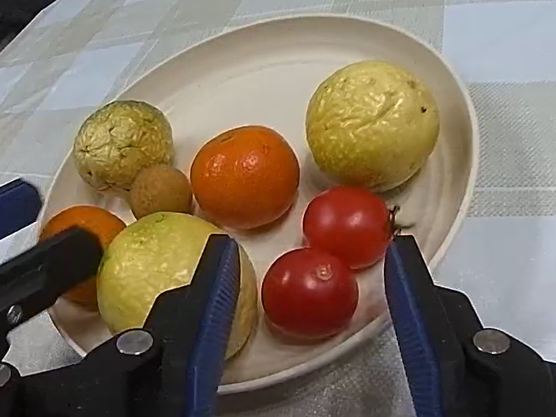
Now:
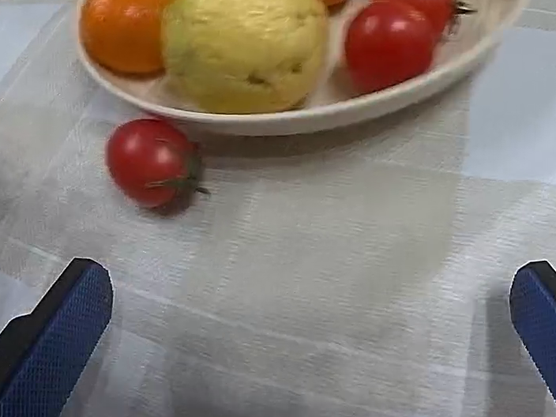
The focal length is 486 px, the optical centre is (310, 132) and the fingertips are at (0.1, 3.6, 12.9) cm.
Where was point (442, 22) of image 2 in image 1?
[375, 249]
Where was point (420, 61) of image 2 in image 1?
[342, 314]
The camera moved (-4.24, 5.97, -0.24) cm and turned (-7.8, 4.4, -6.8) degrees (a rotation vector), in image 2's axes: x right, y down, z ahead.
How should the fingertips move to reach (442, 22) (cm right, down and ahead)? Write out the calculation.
Same point in image 1: (375, 249)
Lens distortion: small
Without the rotation = (375, 249) rotated by (7.8, -4.4, 6.8) degrees = (326, 185)
Shift in y = 185 - 22 = 163 px
Pixels from centre = 185 - 132 = 53 px
Depth = (focal length · move down - pixels from centre · move ahead) / shift = (486 · 5.97 - 53 · (-0.24)) / 163 = (2901.42 - (-12.72)) / 163 = 2914.14 / 163 = 17.9 cm
Right of the camera ≈ 5.1 cm
Down from the camera ≈ -4.2 cm
From the fingertips = (right, down, depth) - fingertips = (5.1, -4.2, 17.9) - (0.1, 3.6, 12.9) = (5.0, -7.8, 5.0) cm
Would closing now pinch that exact spot? no
